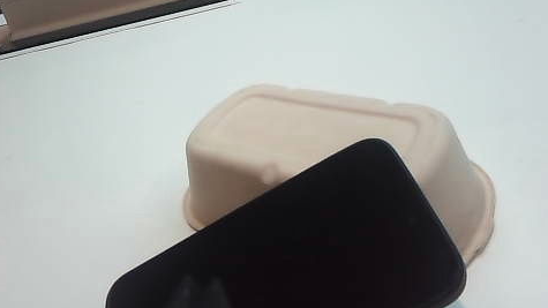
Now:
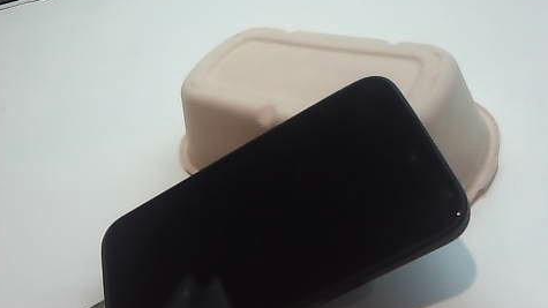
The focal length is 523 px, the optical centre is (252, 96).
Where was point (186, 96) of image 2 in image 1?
[190, 151]
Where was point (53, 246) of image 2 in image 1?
[56, 300]
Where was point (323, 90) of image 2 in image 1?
[324, 149]
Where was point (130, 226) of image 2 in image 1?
[136, 282]
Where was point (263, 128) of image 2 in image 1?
[266, 186]
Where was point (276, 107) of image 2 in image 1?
[278, 165]
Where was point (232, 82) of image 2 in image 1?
[235, 139]
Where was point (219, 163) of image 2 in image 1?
[223, 221]
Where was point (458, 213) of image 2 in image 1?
[454, 278]
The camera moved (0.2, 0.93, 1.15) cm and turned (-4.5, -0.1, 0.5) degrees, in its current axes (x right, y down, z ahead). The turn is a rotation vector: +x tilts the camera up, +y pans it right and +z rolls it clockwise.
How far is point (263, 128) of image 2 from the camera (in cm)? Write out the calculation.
Same point in image 1: (266, 186)
Lens distortion: small
Corrected for the turn = (266, 186) rotated by (4.5, 0.1, -0.5) degrees = (267, 144)
Parallax in y = 144 - 128 = 16 px
Pixels from centre = 144 - 96 = 48 px
Depth = (focal length × move down - pixels from centre × move ahead) / parallax = (523 × 0.93 - 48 × 1.15) / 16 = (486.39 - 55.2) / 16 = 431.19 / 16 = 26.9 cm
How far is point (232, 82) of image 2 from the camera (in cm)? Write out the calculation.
Same point in image 1: (235, 139)
Lens distortion: small
Corrected for the turn = (235, 139) rotated by (4.5, 0.1, -0.5) degrees = (236, 98)
Parallax in y = 98 - 82 = 16 px
Pixels from centre = 98 - 96 = 2 px
Depth = (focal length × move down - pixels from centre × move ahead) / parallax = (523 × 0.93 - 2 × 1.15) / 16 = (486.39 - 2.3) / 16 = 484.09 / 16 = 30.3 cm
